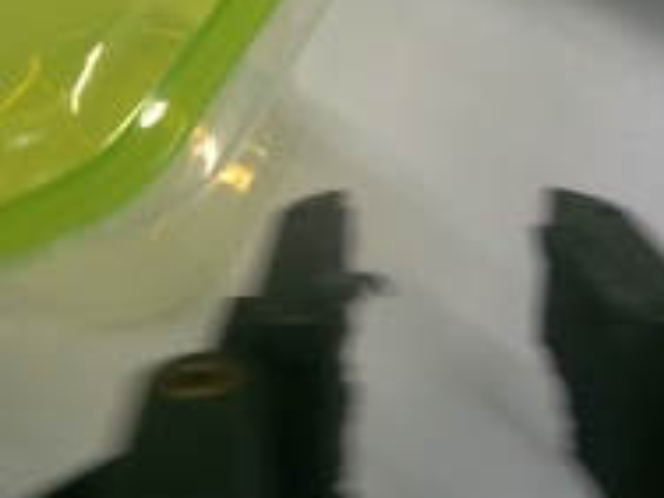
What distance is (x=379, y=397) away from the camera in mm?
138

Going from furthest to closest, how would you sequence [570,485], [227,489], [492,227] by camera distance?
1. [492,227]
2. [570,485]
3. [227,489]

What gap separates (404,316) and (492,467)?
0.102ft

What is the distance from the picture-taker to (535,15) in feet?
0.545

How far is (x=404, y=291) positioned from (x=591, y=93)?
5.8 centimetres

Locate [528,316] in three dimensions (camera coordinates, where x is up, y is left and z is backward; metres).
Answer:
(-0.012, -0.036, -0.139)

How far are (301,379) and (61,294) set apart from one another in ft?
0.314

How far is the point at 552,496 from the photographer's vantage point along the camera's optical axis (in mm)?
126

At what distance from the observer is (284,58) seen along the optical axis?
17.2 centimetres

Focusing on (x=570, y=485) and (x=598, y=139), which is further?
(x=598, y=139)

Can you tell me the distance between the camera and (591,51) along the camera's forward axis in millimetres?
160

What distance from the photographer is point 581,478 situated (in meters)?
0.126

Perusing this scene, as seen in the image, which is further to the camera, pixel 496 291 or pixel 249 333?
pixel 496 291

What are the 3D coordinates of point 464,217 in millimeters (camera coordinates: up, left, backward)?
(6, -26, -149)

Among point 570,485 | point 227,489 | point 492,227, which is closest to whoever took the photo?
point 227,489

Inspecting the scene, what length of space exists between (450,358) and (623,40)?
8.0 cm

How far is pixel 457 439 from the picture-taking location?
132 mm

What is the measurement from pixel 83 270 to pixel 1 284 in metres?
0.018

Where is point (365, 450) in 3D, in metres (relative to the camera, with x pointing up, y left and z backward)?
(-0.035, -0.006, -0.134)

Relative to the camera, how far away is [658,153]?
148 millimetres

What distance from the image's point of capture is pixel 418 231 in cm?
15.0

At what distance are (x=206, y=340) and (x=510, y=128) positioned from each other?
7.4cm
